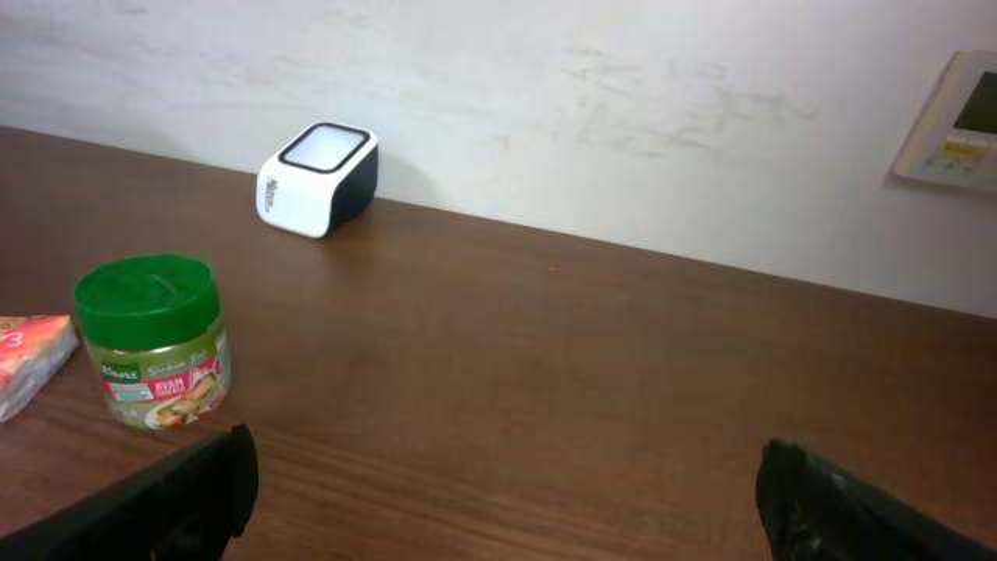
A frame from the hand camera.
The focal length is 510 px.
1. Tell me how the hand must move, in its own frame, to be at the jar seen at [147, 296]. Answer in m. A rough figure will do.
left: 0.19 meters, down: 0.05 meters, forward: 0.17 meters
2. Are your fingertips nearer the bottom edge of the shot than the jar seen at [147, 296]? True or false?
true
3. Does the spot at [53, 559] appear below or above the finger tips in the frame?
below
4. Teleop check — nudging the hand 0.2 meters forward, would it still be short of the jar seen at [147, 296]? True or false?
false
